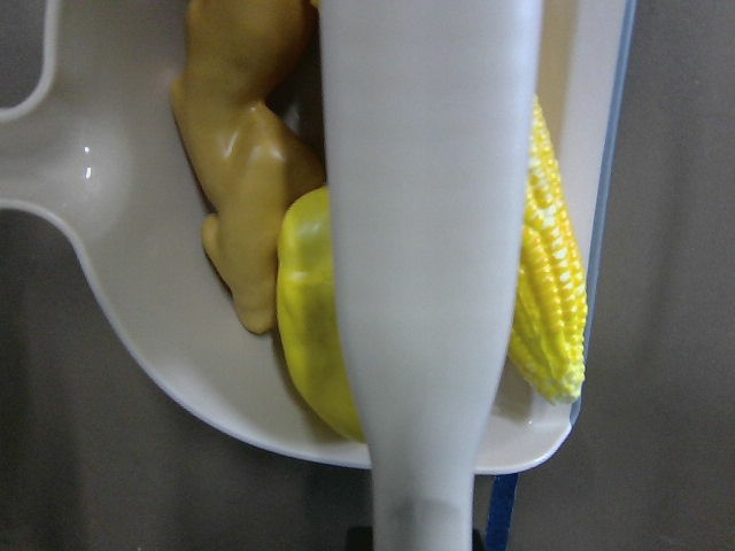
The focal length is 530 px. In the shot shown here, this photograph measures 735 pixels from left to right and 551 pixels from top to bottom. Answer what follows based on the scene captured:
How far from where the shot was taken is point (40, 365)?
26.3 centimetres

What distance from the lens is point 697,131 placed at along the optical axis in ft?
0.601

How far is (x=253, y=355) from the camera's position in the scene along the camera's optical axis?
0.217 meters

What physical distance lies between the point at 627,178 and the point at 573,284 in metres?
0.060

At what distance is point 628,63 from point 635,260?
7.0 centimetres

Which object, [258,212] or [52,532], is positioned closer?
[258,212]

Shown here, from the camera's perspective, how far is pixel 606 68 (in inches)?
7.23

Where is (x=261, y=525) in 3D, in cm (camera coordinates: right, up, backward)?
(-5.3, -12.4, -26.1)

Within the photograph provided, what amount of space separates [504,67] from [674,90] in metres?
0.130

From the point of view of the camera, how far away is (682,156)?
0.186 m

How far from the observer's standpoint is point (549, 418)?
208 millimetres

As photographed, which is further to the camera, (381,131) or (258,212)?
(258,212)

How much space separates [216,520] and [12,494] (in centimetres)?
12.1

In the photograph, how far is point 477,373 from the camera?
3.83 inches

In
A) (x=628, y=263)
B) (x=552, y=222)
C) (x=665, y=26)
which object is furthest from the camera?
(x=628, y=263)

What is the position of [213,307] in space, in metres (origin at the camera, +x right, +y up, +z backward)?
(-0.064, -0.014, -0.217)

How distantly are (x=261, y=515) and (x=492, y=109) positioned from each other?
0.237m

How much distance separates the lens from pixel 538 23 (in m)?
0.089

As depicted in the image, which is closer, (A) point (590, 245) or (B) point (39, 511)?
(A) point (590, 245)

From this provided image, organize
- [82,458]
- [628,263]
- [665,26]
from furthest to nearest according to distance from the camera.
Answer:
1. [82,458]
2. [628,263]
3. [665,26]

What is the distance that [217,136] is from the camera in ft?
0.610

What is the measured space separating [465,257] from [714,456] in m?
0.185

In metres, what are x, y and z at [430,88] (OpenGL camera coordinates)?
(0.010, 0.030, -0.085)
